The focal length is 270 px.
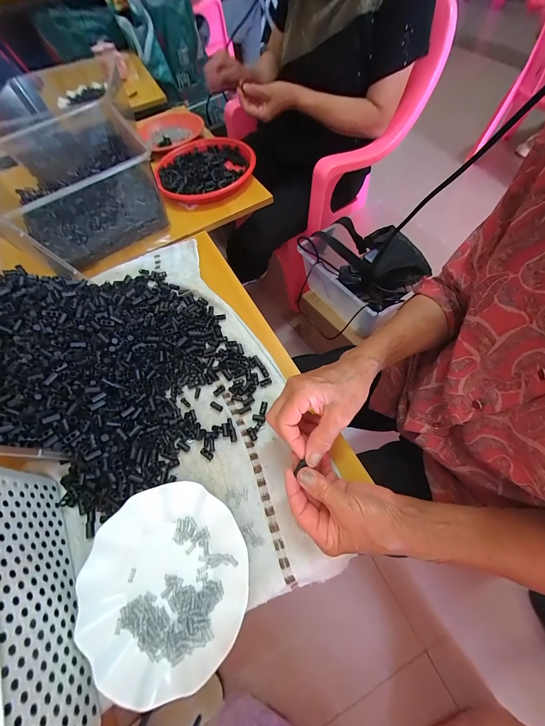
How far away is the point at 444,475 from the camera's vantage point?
378 millimetres

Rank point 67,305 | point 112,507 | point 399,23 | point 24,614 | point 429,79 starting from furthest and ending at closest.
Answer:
point 429,79
point 399,23
point 67,305
point 112,507
point 24,614

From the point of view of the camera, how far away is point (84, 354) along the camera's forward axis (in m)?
0.383

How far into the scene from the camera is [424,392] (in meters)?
0.374

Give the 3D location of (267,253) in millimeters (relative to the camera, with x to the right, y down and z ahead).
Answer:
(-14, -337, 834)

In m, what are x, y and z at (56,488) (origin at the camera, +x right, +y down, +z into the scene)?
(-0.282, 0.164, 0.357)

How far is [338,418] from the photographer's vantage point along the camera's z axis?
0.903 ft

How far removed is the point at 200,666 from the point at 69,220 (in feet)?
2.655

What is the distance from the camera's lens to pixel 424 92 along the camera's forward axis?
2.054 feet

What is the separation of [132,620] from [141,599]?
18 millimetres

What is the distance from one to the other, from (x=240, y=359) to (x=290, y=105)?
2.105 ft

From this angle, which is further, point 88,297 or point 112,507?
point 88,297

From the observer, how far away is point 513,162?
4.714 ft

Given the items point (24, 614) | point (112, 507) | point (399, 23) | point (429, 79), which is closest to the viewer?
point (24, 614)

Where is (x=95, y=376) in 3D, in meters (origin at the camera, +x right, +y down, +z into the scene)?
(-0.247, 0.019, 0.378)

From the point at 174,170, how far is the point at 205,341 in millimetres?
490

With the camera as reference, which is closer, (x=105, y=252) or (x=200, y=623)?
(x=200, y=623)

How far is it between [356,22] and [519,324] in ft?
2.472

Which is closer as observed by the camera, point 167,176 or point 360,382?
point 360,382

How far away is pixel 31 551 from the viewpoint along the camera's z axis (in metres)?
0.283

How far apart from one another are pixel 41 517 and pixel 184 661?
218mm

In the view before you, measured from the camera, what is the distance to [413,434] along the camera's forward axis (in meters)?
0.375

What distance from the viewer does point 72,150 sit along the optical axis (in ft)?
2.270
